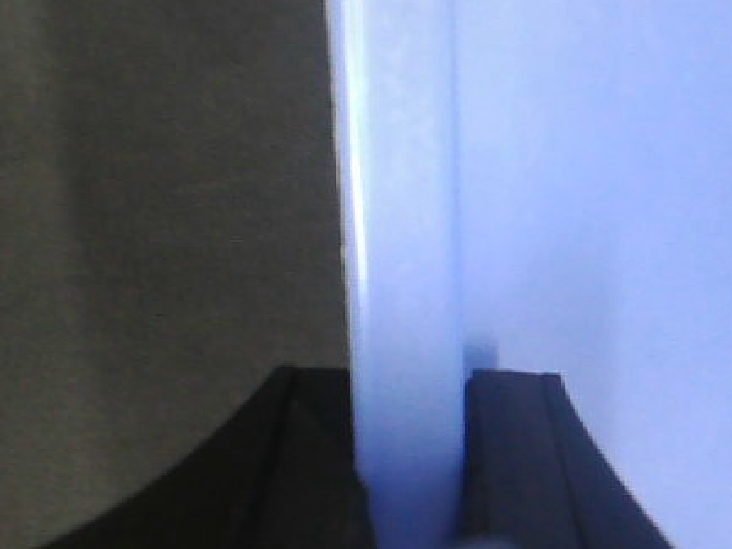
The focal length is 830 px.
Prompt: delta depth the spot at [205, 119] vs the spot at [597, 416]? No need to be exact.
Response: Roughly 15 centimetres

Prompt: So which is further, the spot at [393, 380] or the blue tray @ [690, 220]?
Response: The blue tray @ [690, 220]

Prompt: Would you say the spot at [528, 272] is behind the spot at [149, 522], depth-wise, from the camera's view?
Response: Yep

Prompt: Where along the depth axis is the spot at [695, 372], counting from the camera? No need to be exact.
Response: Roughly 16 centimetres

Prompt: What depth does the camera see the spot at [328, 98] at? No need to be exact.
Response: Roughly 33 centimetres

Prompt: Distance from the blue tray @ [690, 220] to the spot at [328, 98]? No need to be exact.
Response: Roughly 20 centimetres

